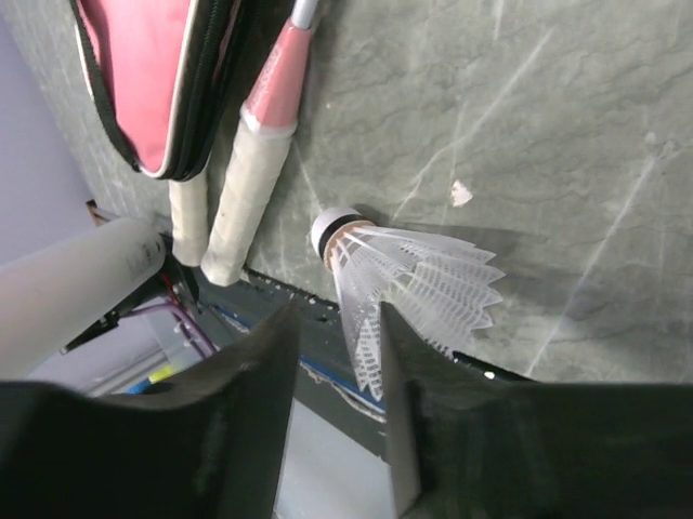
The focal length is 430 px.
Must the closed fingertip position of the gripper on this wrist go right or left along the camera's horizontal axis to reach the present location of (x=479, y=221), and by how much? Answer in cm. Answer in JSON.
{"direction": "right", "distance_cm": 4.8}

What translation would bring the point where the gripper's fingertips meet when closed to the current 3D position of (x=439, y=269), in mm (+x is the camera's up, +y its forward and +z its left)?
(14, 20, -39)

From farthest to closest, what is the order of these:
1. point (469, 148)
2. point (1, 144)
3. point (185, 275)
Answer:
point (1, 144) → point (185, 275) → point (469, 148)

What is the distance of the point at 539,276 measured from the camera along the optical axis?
13.8cm

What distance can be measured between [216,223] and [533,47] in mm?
203

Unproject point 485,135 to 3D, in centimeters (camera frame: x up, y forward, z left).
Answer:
(3.8, 13.0, -4.0)

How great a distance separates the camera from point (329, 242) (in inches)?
6.86

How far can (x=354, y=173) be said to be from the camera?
0.18 m

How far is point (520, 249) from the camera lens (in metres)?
0.14

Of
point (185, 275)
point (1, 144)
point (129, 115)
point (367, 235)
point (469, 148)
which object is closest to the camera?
point (469, 148)

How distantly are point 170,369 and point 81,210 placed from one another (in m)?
0.33

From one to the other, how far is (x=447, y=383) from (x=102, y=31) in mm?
244

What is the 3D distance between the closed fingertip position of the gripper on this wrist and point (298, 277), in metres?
0.12

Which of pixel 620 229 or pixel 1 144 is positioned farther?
pixel 1 144

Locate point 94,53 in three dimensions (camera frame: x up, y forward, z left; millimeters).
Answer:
(108, 222, 137)

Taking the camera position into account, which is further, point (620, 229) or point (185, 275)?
point (185, 275)

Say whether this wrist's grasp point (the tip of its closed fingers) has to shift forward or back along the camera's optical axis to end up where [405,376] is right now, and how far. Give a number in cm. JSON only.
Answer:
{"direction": "back", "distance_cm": 6.8}

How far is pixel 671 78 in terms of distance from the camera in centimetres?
9.2

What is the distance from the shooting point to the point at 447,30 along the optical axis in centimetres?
12.4

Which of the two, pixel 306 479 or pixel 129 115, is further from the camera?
pixel 306 479

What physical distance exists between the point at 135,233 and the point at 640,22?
0.40 meters

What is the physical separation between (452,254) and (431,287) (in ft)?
0.07

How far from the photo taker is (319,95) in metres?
0.18

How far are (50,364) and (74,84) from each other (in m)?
0.48

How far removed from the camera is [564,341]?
14.2cm

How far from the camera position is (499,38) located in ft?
0.38

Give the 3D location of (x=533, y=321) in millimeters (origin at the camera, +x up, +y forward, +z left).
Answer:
(-22, 149, -62)
